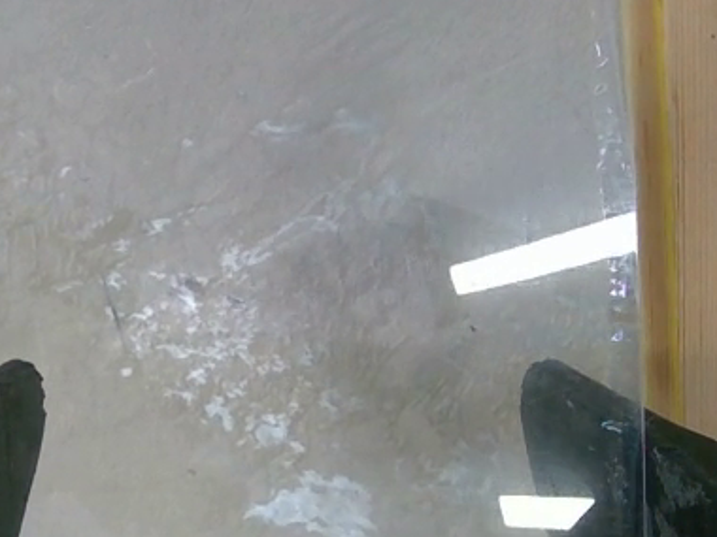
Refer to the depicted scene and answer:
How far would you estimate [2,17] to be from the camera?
0.21 m

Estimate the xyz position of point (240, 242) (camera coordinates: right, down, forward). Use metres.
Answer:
(-0.029, -0.006, 0.200)

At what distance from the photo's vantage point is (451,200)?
18.8 centimetres

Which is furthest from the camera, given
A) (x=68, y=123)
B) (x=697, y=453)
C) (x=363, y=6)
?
(x=68, y=123)

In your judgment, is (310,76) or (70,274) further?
(70,274)

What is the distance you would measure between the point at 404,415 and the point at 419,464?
0.01m

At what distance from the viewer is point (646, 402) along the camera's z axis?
15.9 centimetres

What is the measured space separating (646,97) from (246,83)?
8.9cm

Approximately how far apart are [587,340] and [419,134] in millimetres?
59

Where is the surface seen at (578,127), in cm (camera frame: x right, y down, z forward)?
(4.6, -3.0, 18.0)

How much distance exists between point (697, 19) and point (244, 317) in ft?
0.38

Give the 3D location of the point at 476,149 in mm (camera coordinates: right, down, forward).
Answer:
(26, -26, 185)

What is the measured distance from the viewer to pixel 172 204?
8.01 inches

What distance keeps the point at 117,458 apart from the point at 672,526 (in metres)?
0.16

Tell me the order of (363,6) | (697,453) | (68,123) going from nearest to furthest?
(697,453)
(363,6)
(68,123)

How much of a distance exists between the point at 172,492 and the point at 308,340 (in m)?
0.06

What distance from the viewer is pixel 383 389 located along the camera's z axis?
0.646 feet

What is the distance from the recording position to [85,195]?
0.684ft

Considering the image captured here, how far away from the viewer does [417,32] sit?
18.4cm

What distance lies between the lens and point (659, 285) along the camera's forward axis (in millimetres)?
155

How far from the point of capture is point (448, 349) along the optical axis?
19.2cm

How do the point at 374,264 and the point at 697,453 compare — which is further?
the point at 374,264

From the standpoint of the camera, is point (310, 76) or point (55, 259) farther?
point (55, 259)
